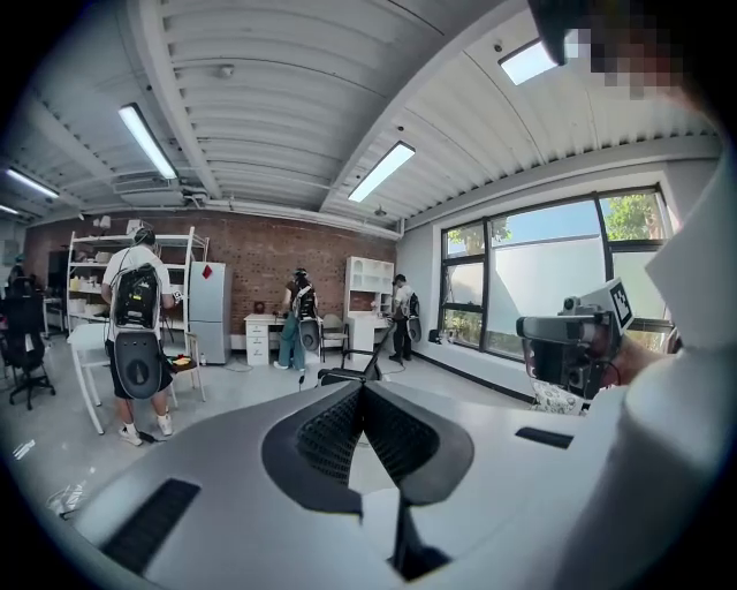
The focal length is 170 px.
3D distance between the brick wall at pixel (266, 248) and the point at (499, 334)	13.4 ft
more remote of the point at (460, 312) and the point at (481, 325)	the point at (460, 312)
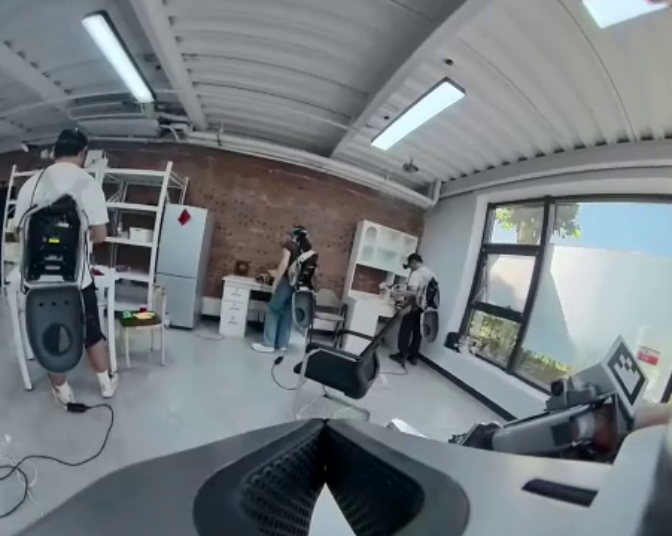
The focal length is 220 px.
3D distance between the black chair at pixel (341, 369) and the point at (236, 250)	8.3 ft
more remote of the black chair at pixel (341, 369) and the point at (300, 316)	the point at (300, 316)
